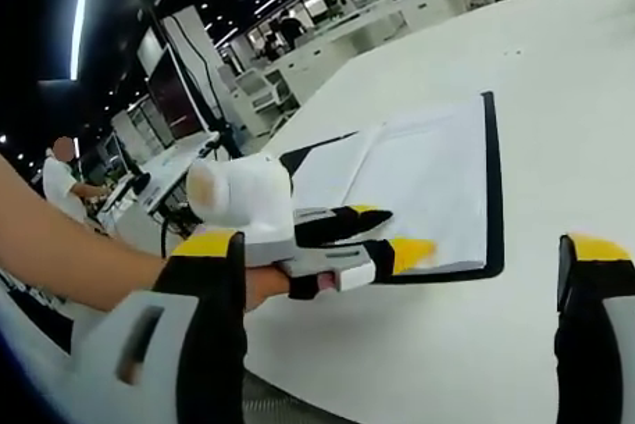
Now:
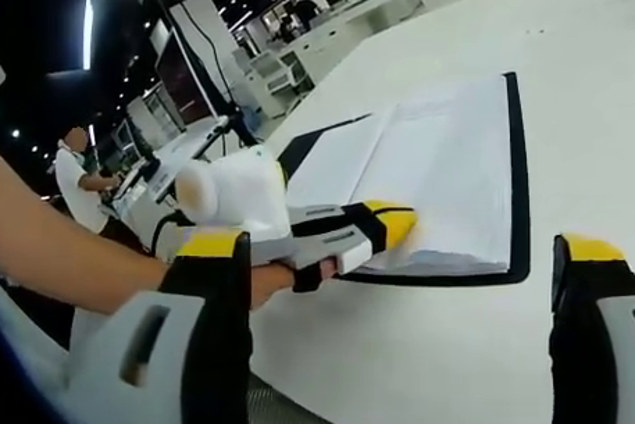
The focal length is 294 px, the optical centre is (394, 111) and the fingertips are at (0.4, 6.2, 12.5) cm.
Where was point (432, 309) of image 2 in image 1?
[420, 303]
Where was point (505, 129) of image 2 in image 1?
[481, 144]
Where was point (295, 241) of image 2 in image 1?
[297, 246]
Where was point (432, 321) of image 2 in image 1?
[421, 316]
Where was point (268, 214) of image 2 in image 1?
[274, 216]
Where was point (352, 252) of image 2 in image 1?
[354, 270]
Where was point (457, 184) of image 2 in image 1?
[439, 194]
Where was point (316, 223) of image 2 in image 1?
[312, 226]
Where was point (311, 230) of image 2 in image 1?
[313, 240]
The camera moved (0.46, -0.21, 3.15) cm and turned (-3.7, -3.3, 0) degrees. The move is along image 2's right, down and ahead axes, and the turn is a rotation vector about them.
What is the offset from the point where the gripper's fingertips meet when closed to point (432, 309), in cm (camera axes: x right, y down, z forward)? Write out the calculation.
In image 1: (420, 303)
Lens distortion: large, but it mostly cancels out here
Corrected for the turn = (420, 303) rotated by (3.7, 3.3, 0) degrees = (436, 278)
Disparity in y = 278 − 309 = -31 px
Pixels from centre = 278 − 111 = 167 px
Depth = (focal length × move down − pixels from centre × move ahead) / disparity = (294 × (-0.21) − 167 × 3.15) / (-31) = (-61.74 − 526.05) / (-31) = -587.79 / (-31) = 19.0 cm
Right of the camera ≈ 2.9 cm
Down from the camera ≈ 15.3 cm
Offset = (right, down, depth) − fingertips = (2.9, 15.3, 19.0) − (0.4, 6.2, 12.5) = (2.5, 9.1, 6.5) cm
If I closed now, would that point be between the fingertips? no
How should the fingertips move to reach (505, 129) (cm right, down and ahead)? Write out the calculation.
In image 1: (481, 144)
Lens distortion: small
Corrected for the turn = (481, 144) rotated by (3.7, 3.3, 0) degrees = (499, 125)
Disparity in x = 499 − 505 = -6 px, too small to triangulate
Estimated depth ≈ 31.4 cm
Right of the camera ≈ 12.4 cm
Down from the camera ≈ 2.0 cm
Offset = (right, down, depth) − fingertips = (12.4, 2.0, 31.4) − (0.4, 6.2, 12.5) = (12.0, -4.2, 18.9) cm
If I closed now, would that point be between the fingertips? no
